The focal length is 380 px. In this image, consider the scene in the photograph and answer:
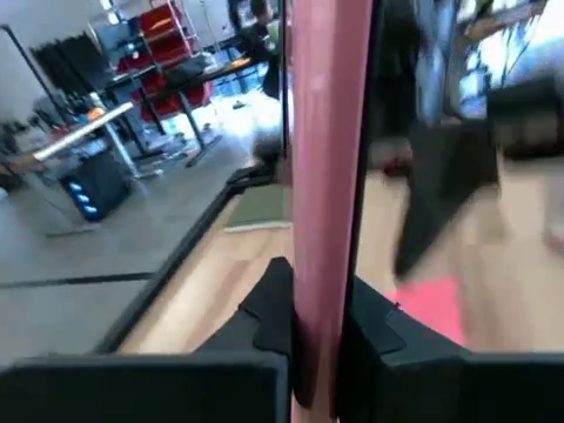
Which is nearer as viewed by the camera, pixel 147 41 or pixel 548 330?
pixel 548 330

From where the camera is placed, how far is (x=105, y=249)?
3011mm

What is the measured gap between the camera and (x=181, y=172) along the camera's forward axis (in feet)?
13.419

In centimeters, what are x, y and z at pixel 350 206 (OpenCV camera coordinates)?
(1.2, -0.1, 6.6)

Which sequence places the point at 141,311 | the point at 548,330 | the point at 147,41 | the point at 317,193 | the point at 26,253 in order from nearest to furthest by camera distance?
1. the point at 317,193
2. the point at 548,330
3. the point at 141,311
4. the point at 26,253
5. the point at 147,41

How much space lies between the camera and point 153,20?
420.9 cm

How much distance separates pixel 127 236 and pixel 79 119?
5.382 ft

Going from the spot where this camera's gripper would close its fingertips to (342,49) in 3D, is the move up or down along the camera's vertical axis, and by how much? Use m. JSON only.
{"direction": "up", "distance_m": 0.044}

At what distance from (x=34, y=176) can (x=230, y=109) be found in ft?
7.691

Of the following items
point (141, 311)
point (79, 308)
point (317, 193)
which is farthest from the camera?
point (79, 308)

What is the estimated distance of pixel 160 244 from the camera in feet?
8.920

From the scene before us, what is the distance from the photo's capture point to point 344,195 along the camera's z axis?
65mm

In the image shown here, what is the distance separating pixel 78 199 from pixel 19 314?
132.0 cm

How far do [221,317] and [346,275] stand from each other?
1.389 feet

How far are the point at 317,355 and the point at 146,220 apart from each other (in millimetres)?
3364

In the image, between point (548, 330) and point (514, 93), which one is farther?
point (548, 330)

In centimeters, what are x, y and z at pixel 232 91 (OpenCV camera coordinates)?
(-60.7, -145.9, 462.3)

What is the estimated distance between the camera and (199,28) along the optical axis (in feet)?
13.903

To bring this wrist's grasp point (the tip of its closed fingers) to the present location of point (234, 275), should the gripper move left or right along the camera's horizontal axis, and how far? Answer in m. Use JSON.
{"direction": "left", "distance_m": 0.075}

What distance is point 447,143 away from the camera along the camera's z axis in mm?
182

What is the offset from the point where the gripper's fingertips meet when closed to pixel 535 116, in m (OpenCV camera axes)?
(0.103, -0.061, 0.059)

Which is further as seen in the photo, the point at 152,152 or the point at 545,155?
the point at 152,152

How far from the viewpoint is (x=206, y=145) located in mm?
4412

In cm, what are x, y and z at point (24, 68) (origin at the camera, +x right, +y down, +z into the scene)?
(-261.2, -144.6, 379.0)

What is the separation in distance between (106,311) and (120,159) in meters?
2.351

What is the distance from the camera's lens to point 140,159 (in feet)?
15.169

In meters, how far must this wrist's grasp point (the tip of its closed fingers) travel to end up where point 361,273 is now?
0.358
